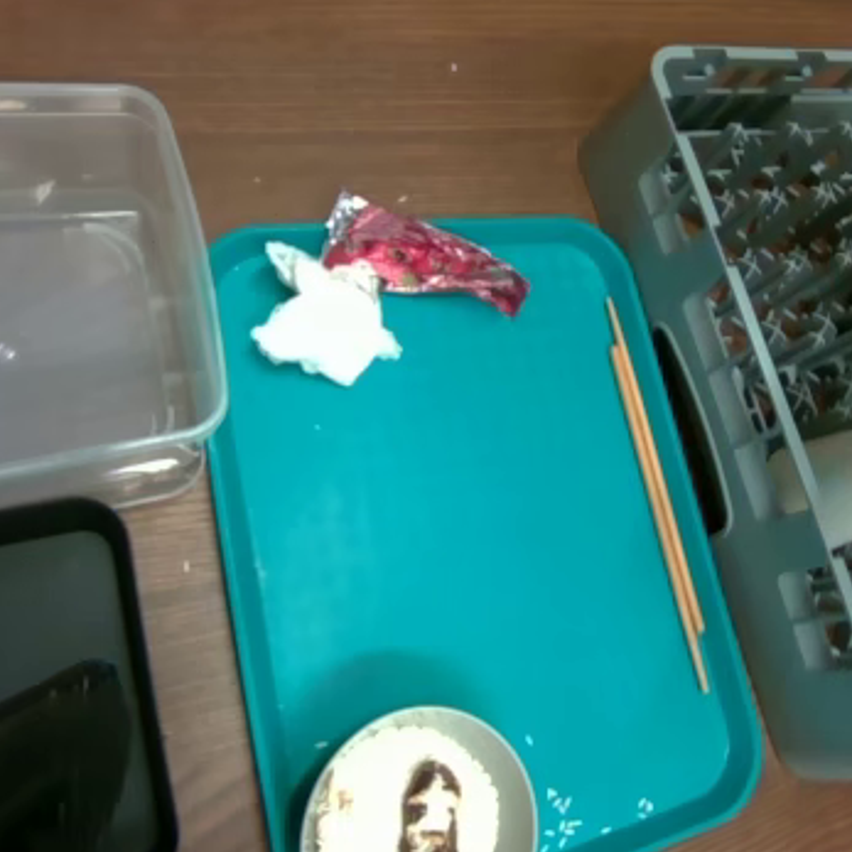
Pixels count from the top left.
from the fingertips, is the white tissue located at column 322, row 332 under 0.5 m away
(yes/no) Answer: Yes
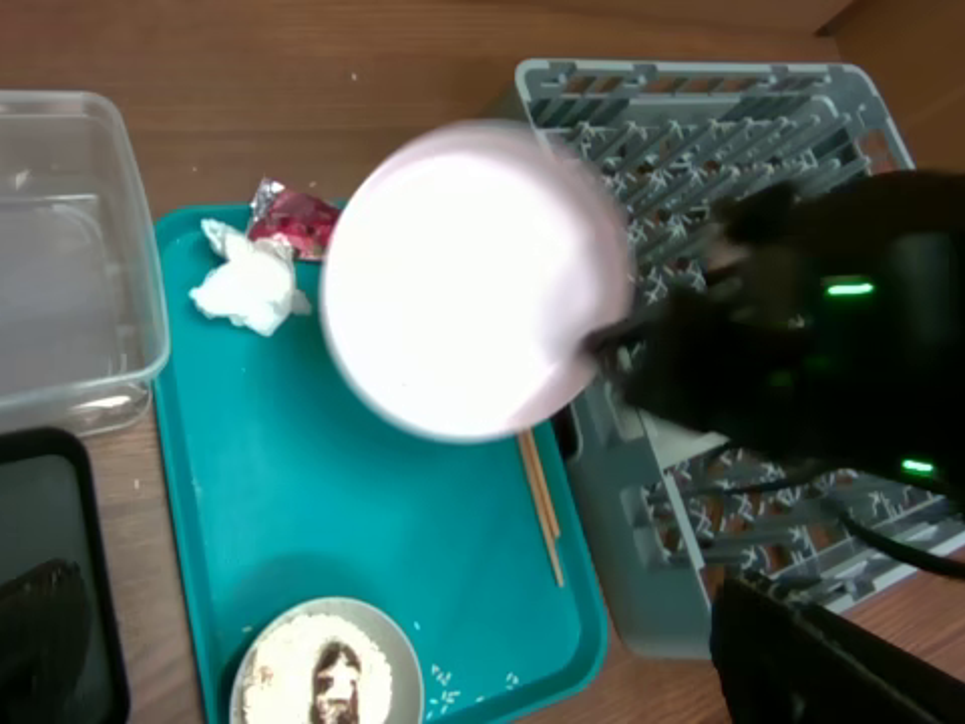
from the fingertips, is the white tissue located at column 248, row 292 under 0.3 m away
(yes/no) Answer: No
